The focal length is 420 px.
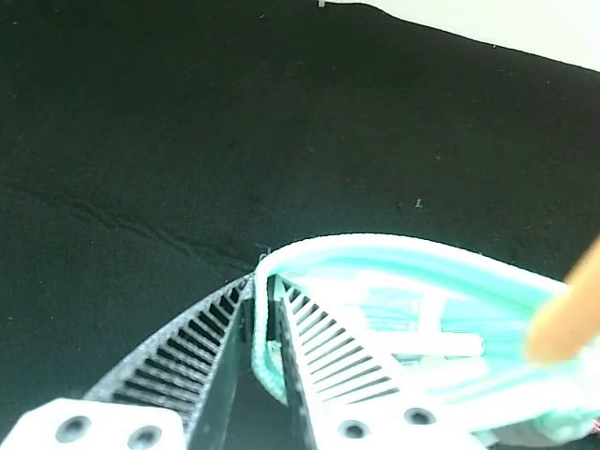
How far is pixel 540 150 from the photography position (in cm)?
31.5

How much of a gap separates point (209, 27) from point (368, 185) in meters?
0.19

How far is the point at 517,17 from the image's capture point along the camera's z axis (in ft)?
1.16

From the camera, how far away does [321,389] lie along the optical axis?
0.291ft

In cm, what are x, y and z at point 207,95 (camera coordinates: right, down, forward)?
(-7.3, -10.7, 33.7)

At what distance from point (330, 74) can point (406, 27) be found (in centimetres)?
7.7

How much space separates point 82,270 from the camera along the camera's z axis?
295 mm

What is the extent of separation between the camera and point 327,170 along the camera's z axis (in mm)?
316

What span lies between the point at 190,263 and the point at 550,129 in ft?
0.93

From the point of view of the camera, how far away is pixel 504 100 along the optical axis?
1.077 ft

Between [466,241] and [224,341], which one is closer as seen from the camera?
[224,341]

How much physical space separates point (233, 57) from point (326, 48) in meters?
0.08

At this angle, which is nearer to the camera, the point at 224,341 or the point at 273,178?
the point at 224,341

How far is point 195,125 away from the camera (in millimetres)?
329

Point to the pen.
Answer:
(567, 320)

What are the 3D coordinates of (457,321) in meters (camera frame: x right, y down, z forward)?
(0.058, 0.033, 0.154)

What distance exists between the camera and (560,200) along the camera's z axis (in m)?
0.30

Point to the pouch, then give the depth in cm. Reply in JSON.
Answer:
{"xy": [394, 267], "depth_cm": 15.3}
